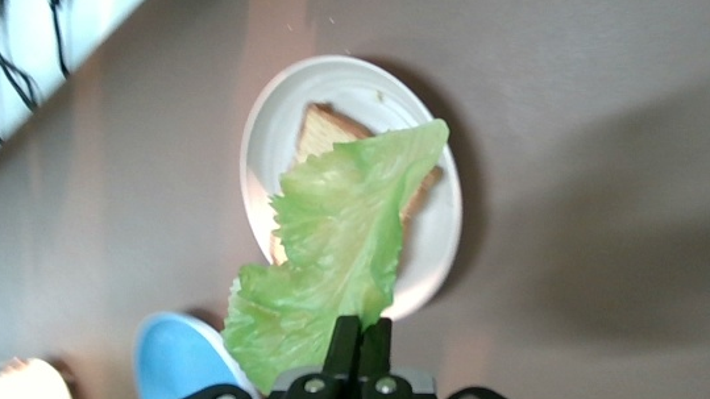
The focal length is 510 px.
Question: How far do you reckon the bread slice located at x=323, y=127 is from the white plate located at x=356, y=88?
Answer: about 1.4 inches

